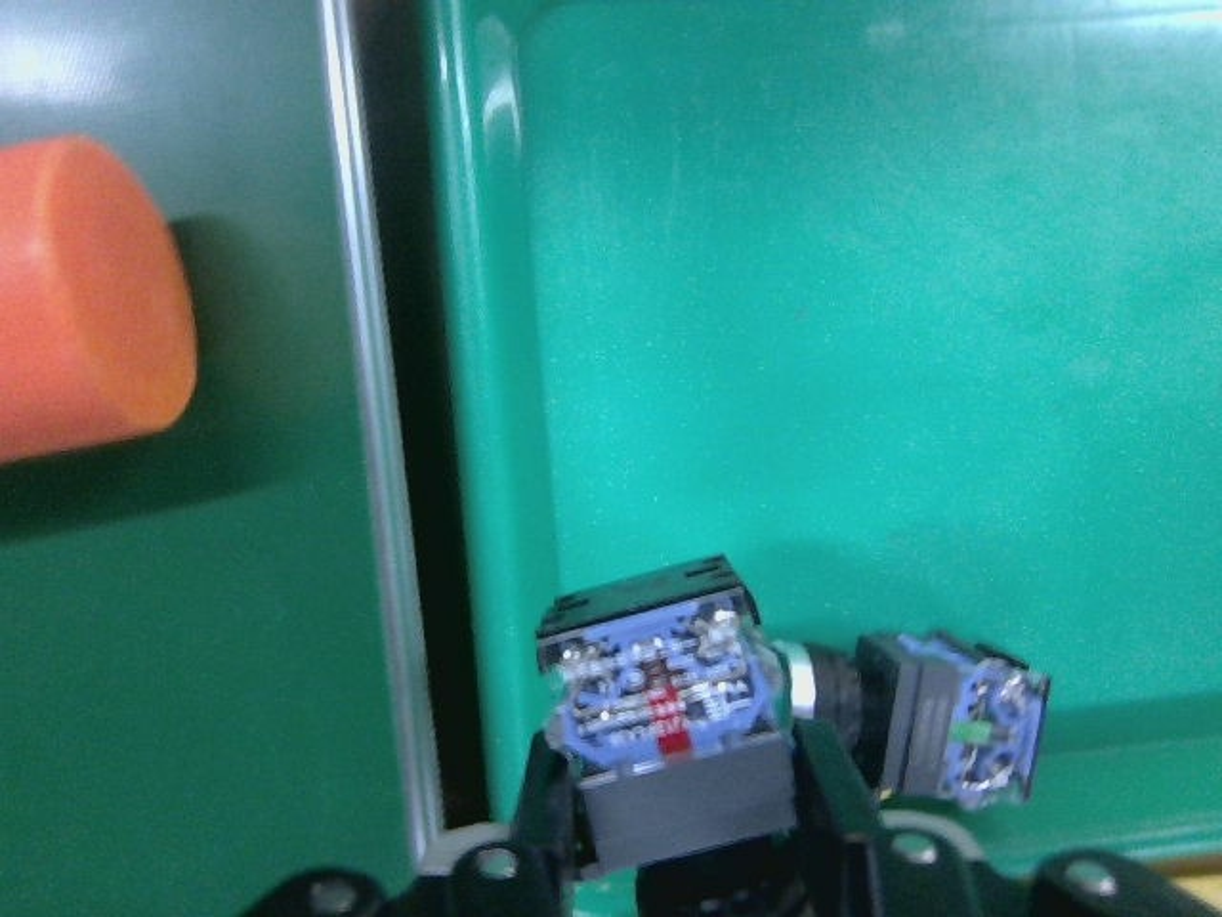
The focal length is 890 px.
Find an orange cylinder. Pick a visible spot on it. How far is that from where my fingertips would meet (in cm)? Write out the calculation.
Where the fingertips would meet: pixel (680, 778), depth ≈ 16.0 cm
Orange cylinder: pixel (96, 300), depth ≈ 18.5 cm
Ahead = object depth - fingertip depth = 18.5 - 16.0 = 2.5 cm
Right of the fingertips ≈ -12.0 cm
Down from the fingertips ≈ -9.1 cm
Distance = √(ahead² + right² + down²) = √(2.5² + (-12.0)² + (-9.1)²) = 15.3 cm
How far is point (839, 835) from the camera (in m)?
0.120
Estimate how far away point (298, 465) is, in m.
0.229
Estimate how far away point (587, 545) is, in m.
0.238
